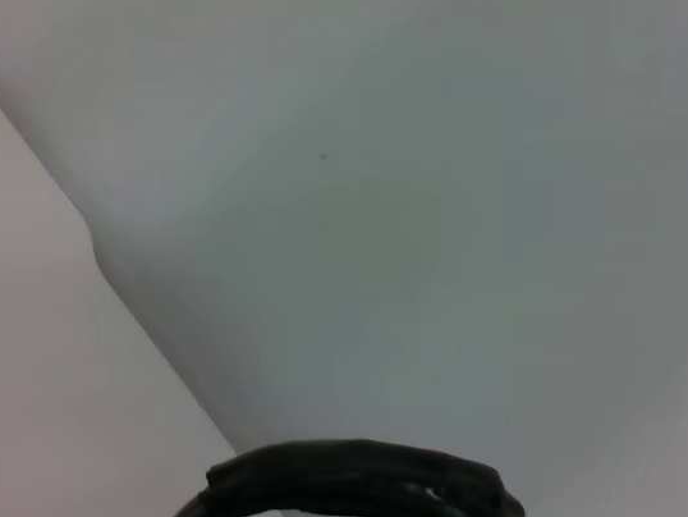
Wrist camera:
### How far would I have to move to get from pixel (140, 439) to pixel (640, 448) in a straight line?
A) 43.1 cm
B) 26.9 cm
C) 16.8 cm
B

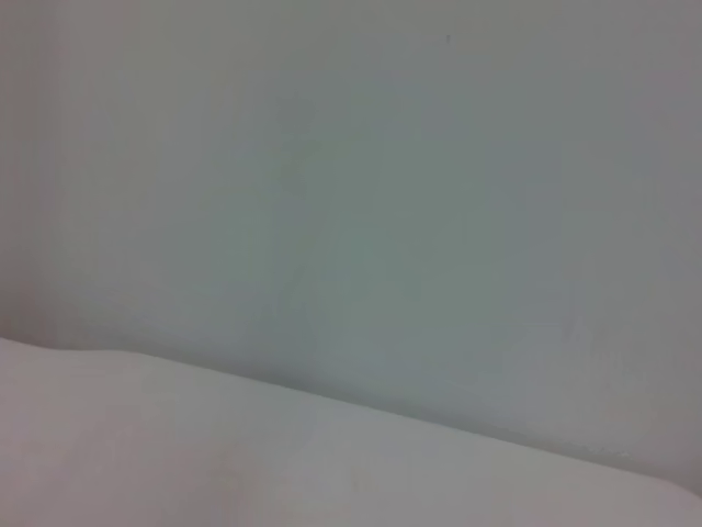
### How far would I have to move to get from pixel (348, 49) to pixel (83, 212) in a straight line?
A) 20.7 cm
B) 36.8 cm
A

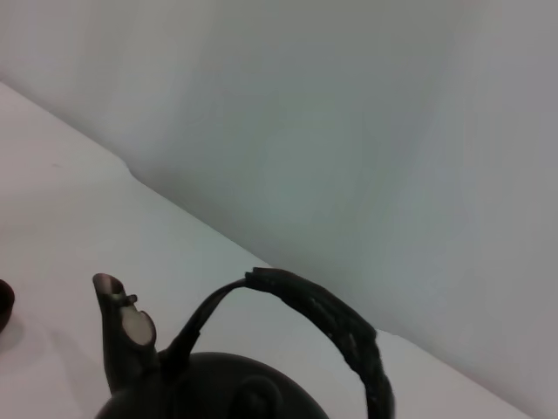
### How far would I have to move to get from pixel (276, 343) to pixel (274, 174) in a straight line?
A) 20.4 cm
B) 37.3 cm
A

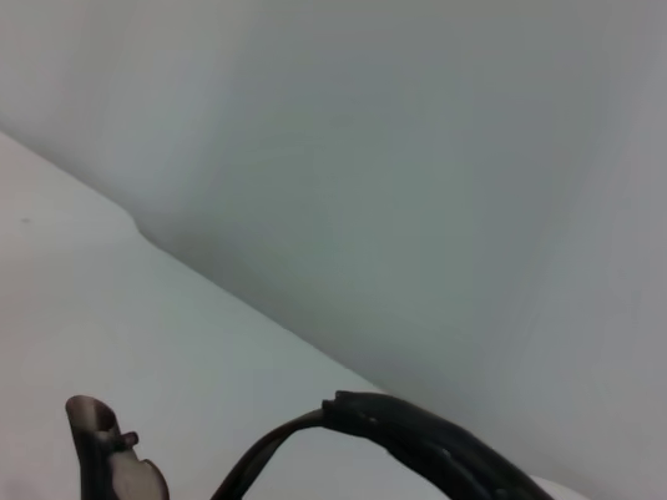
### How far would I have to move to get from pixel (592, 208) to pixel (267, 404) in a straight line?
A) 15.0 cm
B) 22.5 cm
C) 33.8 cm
B

